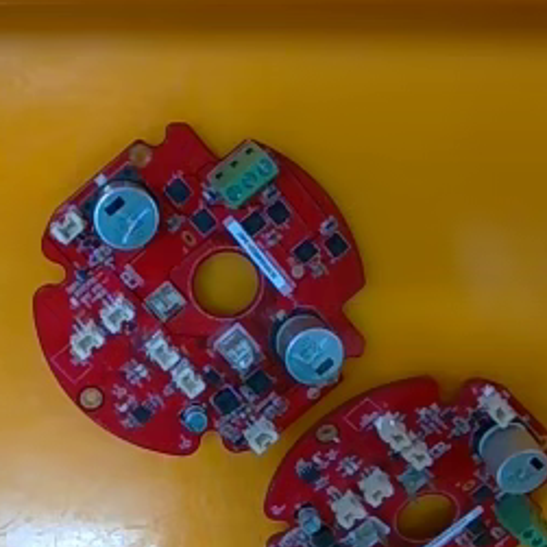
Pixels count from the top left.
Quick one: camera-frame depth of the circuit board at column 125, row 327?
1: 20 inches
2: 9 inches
2

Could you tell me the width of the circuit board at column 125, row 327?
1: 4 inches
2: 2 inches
1

